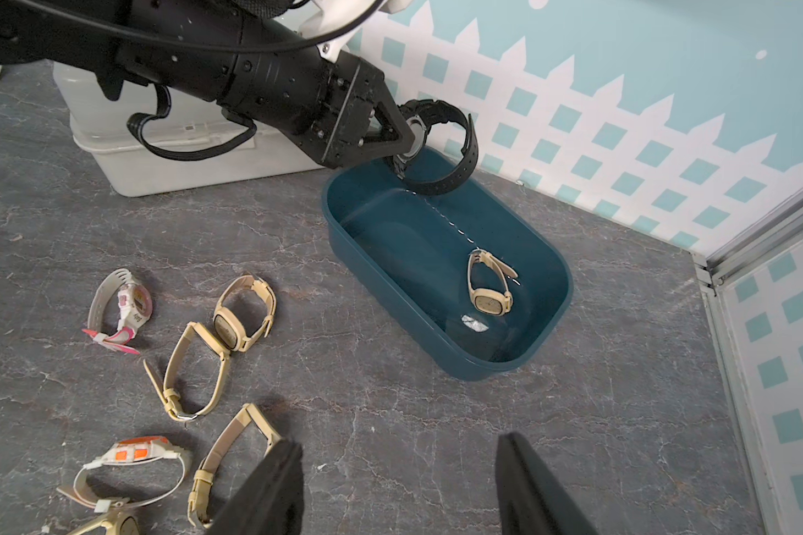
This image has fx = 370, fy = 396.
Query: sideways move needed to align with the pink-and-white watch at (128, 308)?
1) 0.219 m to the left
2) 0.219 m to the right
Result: 1
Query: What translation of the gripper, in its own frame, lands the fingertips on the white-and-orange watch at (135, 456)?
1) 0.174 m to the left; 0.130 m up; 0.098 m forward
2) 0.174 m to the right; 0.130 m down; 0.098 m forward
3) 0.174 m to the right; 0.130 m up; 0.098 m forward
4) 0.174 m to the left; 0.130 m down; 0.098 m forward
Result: 4
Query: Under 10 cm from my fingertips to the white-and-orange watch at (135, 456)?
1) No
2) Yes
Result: 1
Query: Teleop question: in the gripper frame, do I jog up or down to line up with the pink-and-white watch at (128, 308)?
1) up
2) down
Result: 2
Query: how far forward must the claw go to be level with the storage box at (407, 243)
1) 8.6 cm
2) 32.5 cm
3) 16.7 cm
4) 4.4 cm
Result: 2
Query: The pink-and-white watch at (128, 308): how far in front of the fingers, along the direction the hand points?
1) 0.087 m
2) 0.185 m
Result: 2
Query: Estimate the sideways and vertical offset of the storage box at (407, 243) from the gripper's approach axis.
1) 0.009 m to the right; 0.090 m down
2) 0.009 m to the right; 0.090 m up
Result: 1
